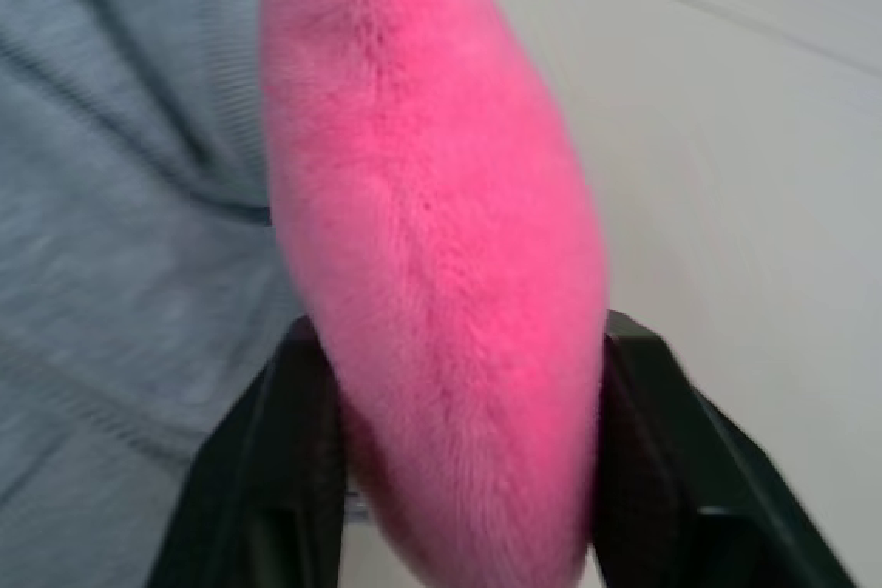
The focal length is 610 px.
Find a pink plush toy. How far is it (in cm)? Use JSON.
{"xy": [437, 224], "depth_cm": 6.1}
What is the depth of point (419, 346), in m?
0.061
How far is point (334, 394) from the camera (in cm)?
6.7
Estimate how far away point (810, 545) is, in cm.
5.6
